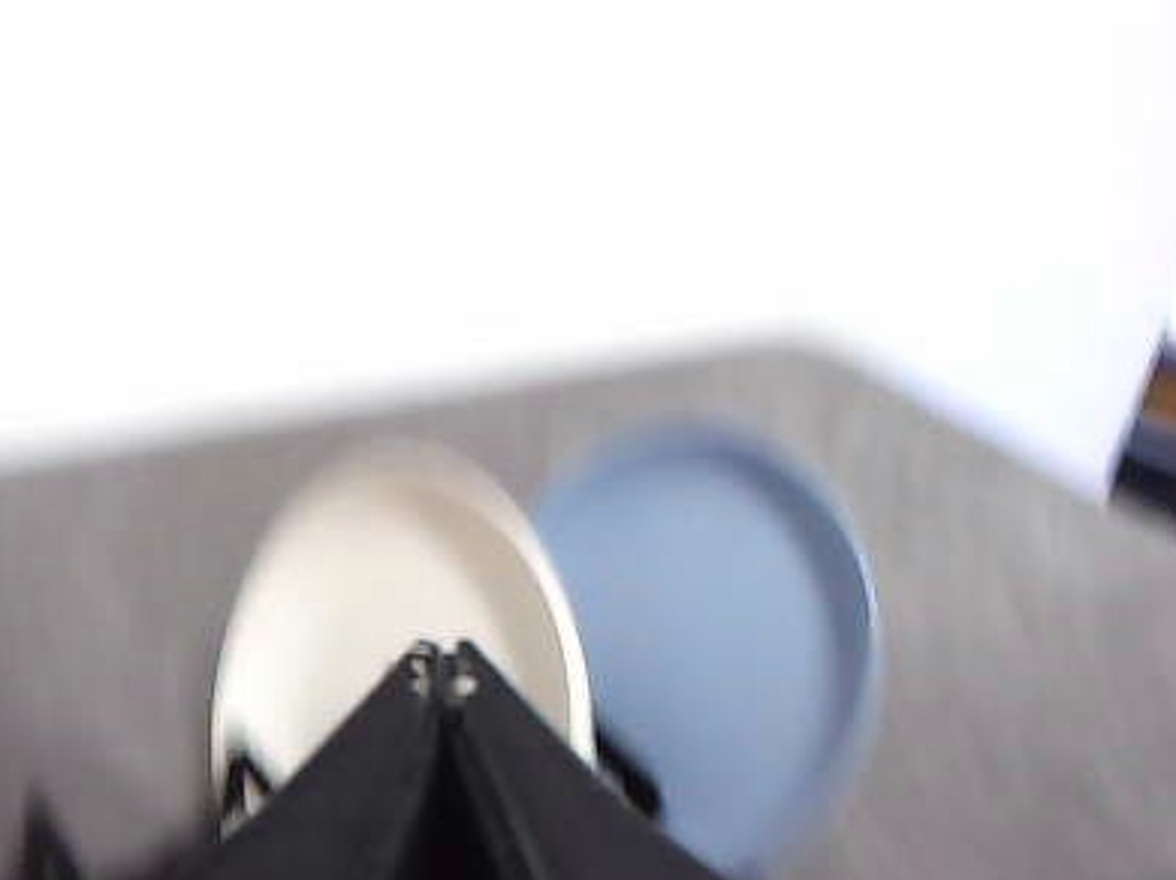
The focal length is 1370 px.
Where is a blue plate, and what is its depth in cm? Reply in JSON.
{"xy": [710, 568], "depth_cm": 61.9}
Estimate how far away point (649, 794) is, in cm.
56.0
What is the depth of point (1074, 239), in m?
1.400
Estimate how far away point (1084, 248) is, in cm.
142.1
